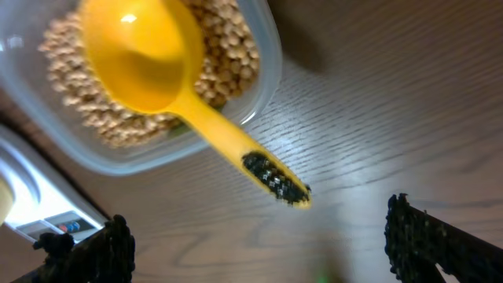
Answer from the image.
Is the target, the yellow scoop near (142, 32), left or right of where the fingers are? Left.
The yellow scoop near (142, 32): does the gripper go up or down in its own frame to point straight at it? Up.
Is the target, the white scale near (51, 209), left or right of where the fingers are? Left.
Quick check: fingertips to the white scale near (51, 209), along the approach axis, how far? 17.9 centimetres.
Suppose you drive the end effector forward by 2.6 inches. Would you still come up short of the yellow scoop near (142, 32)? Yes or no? Yes.
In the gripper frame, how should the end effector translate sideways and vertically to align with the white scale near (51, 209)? Left by 24.9 centimetres / down by 13.9 centimetres.
